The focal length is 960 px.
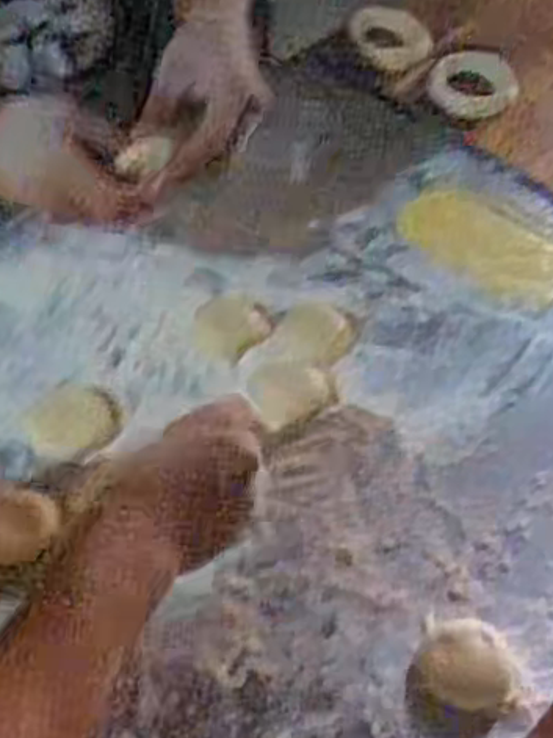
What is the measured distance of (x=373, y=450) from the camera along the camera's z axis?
682 mm

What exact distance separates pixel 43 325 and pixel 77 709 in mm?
306

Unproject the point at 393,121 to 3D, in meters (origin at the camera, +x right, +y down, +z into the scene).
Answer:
(0.108, -0.221, 0.887)

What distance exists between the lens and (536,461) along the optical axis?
679 mm

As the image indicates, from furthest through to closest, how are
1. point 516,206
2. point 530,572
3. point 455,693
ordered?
point 516,206, point 530,572, point 455,693

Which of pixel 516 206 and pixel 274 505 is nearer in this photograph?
pixel 274 505

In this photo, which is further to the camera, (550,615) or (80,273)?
(80,273)

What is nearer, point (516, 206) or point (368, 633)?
point (368, 633)

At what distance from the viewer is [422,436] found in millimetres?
692

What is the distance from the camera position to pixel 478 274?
2.599 feet

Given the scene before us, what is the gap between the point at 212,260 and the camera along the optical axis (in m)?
0.791

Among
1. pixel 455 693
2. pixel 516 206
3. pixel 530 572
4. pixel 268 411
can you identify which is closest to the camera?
pixel 455 693

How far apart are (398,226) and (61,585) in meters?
0.411

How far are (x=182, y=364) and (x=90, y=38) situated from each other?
0.241 m

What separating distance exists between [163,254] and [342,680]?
1.234ft

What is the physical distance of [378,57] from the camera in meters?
0.961

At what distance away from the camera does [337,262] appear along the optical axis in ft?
2.602

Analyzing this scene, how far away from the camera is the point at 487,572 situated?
0.619 m

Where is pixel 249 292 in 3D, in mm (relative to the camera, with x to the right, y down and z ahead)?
(-20, -59, 766)

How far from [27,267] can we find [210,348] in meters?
0.169

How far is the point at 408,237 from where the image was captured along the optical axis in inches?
32.04

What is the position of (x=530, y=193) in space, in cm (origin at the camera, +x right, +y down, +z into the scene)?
(22.8, -15.5, 86.3)

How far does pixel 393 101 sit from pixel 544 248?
20.5 cm
